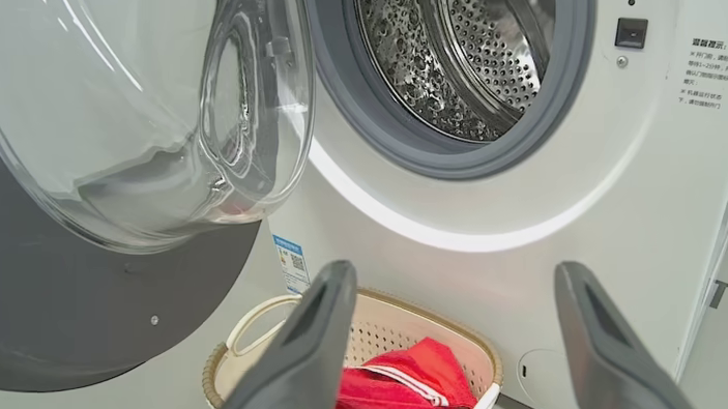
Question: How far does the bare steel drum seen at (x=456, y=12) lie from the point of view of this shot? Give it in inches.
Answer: Its depth is about 20 inches.

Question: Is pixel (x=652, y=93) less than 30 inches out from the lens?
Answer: Yes.

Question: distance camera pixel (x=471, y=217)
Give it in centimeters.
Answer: Close to 52 centimeters.

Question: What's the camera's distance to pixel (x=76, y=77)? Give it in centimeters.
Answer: Around 31 centimeters.

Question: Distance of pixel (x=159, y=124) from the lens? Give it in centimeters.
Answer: Approximately 34 centimeters.

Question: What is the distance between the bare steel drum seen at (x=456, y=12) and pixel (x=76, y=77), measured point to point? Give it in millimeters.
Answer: My estimate is 339 millimeters.

